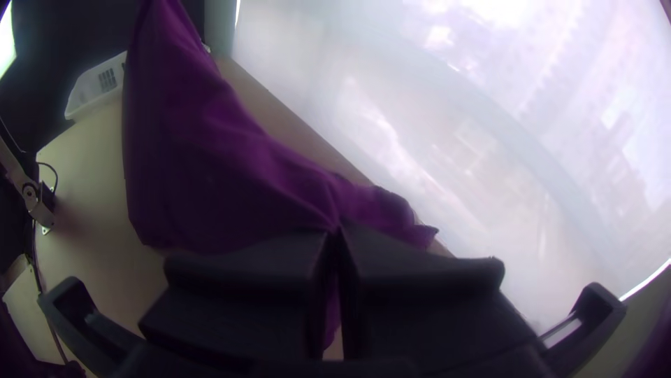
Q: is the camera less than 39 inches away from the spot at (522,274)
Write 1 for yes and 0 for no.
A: 1
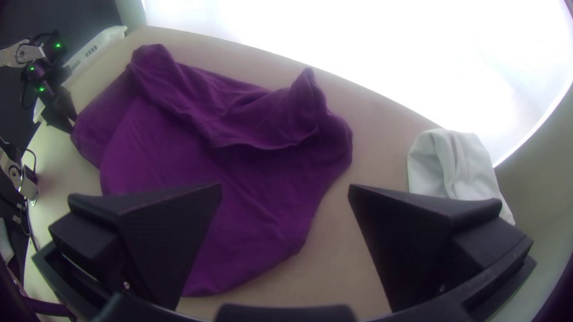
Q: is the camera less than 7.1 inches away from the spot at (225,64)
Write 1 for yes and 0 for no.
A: 0
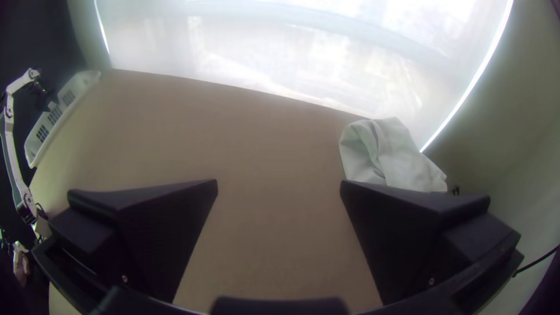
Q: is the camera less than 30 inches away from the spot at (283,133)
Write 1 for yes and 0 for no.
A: 1
